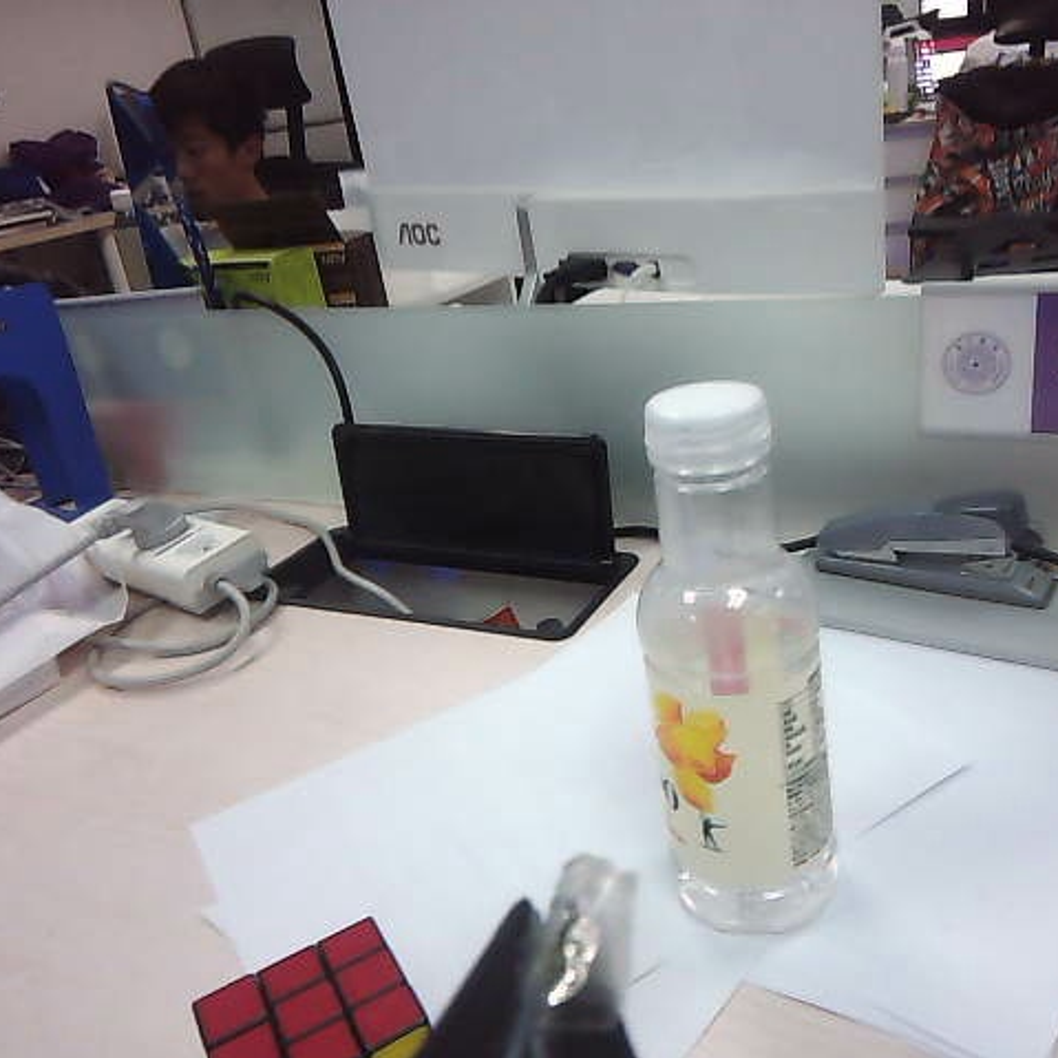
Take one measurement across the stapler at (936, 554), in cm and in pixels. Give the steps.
Actual span ≈ 5.1 cm
Opposite edges: (931, 590), (945, 502)
Span in pixels = √((945 − 931)² + (590 − 502)²) = 89 px
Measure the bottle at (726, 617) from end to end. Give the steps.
Actual span ≈ 20.2 cm
Opposite edges: (708, 382), (752, 930)
Span in pixels = √((752 − 708)² + (930 − 382)²) = 550 px
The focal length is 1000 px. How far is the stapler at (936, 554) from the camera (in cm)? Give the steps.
Depth = focal length × actual span ÷ span in pixels = 1000 × 5.1 ÷ 89 = 57.3 cm
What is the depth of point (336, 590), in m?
0.690
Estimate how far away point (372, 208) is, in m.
0.998
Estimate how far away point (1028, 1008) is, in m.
0.336
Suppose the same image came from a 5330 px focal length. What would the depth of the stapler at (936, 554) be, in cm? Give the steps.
Depth = focal length × actual span ÷ span in pixels = 5330 × 5.1 ÷ 89 = 305.4 cm
